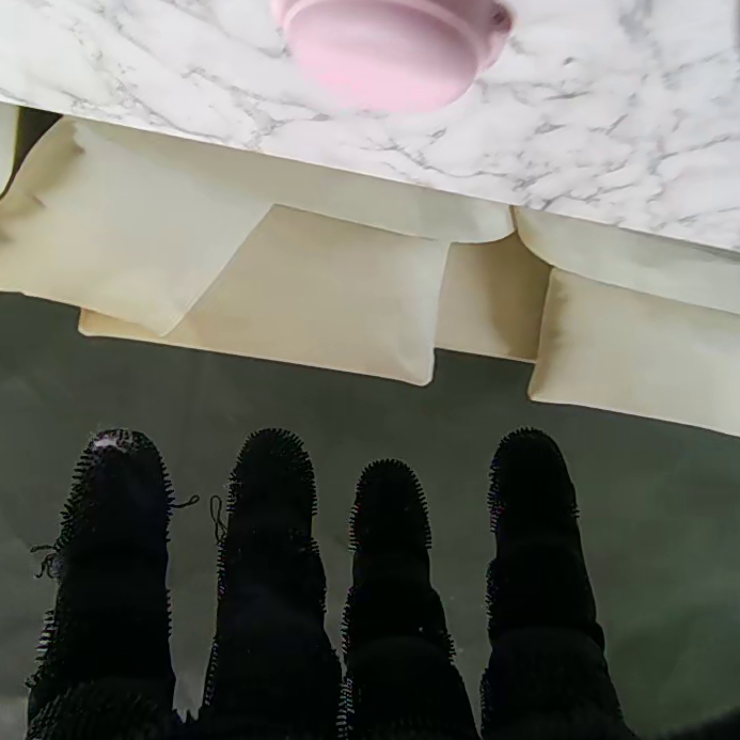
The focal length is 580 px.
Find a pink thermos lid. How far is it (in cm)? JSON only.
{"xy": [393, 33], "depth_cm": 16.0}
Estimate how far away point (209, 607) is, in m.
0.545
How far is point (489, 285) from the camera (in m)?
0.623
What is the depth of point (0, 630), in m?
0.498
